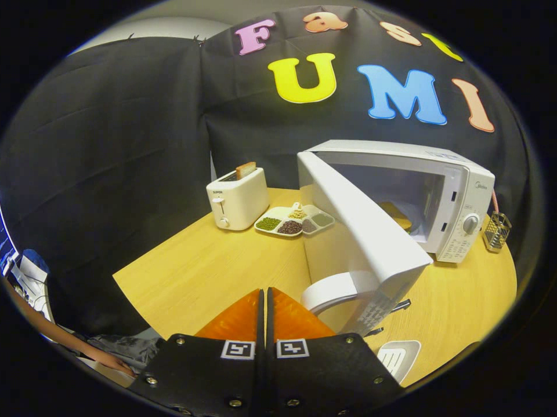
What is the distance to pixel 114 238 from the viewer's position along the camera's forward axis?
1.909ft

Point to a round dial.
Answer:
[471,225]

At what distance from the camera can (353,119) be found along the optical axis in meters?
0.64

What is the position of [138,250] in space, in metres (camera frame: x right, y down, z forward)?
(-0.648, 0.219, 0.689)

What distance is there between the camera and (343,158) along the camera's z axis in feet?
1.08

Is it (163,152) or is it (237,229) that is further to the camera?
(163,152)

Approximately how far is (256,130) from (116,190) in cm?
71.7

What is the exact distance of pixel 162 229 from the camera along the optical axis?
79.8 cm

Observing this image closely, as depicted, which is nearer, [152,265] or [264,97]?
[152,265]

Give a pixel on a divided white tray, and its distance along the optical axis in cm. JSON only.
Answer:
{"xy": [296, 222], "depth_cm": 55.3}

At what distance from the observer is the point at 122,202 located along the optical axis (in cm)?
61.0

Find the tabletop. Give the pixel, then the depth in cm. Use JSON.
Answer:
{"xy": [215, 272], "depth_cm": 39.2}

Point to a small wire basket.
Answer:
[497, 230]

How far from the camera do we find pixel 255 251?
1.500 feet

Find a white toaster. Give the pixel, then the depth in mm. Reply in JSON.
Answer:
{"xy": [238, 199], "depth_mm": 509}

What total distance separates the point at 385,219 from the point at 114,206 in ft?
2.92

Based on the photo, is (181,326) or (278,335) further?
(181,326)

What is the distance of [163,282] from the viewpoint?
0.37 meters

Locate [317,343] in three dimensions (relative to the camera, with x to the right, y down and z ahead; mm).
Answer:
(18, 68, 62)

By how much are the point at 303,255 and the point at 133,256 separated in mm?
778

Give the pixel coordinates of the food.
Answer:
[395,215]

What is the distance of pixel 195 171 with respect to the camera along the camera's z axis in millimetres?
927

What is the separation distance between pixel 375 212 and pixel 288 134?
2.530ft
